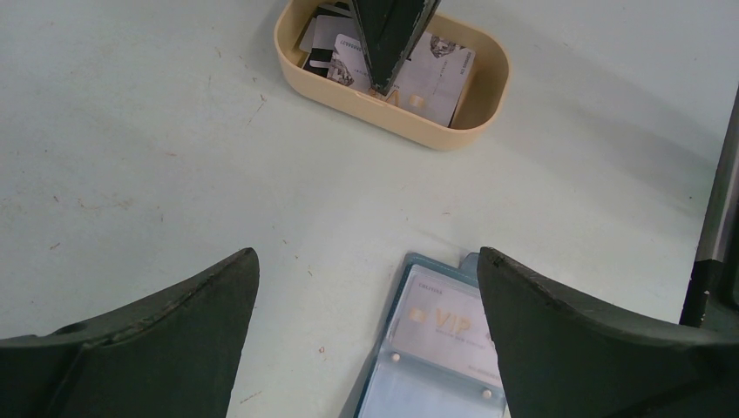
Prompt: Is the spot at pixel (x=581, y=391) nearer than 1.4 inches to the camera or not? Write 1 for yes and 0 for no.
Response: 0

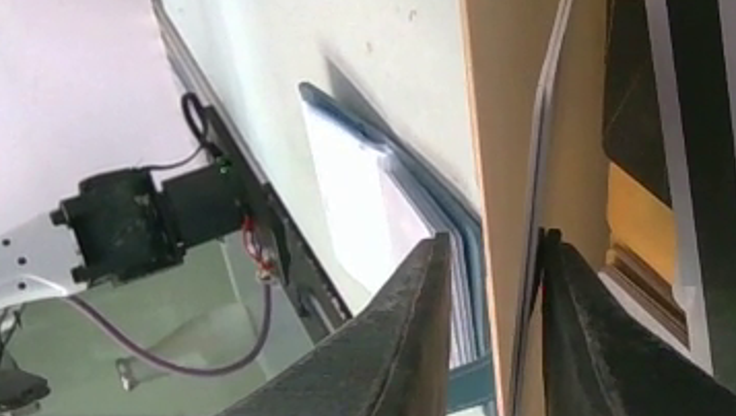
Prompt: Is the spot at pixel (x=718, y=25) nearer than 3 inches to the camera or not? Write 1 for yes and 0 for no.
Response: 0

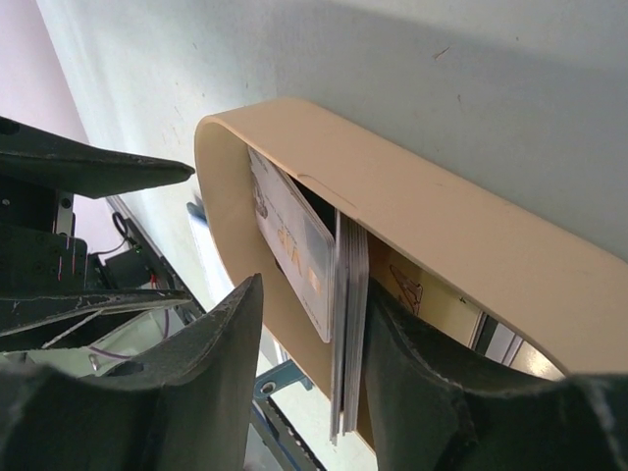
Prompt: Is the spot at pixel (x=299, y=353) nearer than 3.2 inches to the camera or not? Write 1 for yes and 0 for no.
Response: 0

